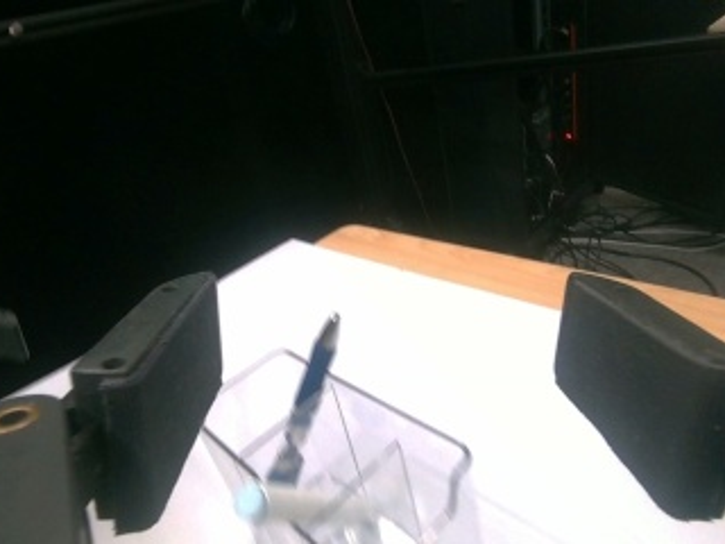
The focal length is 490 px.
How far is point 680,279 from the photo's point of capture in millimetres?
1551

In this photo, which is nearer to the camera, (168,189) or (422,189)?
(168,189)

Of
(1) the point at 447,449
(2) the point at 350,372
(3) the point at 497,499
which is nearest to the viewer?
(1) the point at 447,449

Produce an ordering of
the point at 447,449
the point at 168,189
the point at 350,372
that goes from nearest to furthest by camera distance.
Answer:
the point at 447,449 → the point at 350,372 → the point at 168,189

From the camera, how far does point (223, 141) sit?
3.781 ft

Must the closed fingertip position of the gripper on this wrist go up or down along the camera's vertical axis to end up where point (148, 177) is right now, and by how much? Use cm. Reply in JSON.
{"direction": "up", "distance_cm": 20.9}

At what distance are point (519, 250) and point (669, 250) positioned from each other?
1.699 feet

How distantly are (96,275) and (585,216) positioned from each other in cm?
175.0

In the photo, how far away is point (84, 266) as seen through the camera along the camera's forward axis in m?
0.966

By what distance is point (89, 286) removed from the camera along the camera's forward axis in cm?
97.7

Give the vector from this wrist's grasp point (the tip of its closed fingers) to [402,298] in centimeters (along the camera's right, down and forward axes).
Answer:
(3.5, 1.9, 37.5)

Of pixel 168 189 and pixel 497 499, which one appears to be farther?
pixel 168 189

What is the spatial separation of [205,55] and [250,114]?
0.168m

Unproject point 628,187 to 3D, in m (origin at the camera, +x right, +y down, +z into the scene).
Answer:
(0.944, -0.302, 1.793)

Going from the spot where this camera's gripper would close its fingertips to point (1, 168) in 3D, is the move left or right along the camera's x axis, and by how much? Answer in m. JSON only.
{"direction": "left", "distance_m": 0.646}

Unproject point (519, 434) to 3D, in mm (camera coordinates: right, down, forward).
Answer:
(100, 103, 319)

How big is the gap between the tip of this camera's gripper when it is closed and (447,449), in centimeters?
11.4

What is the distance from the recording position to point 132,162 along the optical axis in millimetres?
1005

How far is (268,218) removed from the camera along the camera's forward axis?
1.281 m

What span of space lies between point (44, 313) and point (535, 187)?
1.579 metres

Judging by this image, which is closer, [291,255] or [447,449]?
[447,449]

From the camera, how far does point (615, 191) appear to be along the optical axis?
210.3cm

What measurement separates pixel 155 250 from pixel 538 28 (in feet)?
4.791

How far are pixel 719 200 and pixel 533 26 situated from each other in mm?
812

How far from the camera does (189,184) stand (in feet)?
3.620

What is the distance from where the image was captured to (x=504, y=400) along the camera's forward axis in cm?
34.7

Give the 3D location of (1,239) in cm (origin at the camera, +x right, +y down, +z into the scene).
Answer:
(-65.4, -6.0, 85.3)
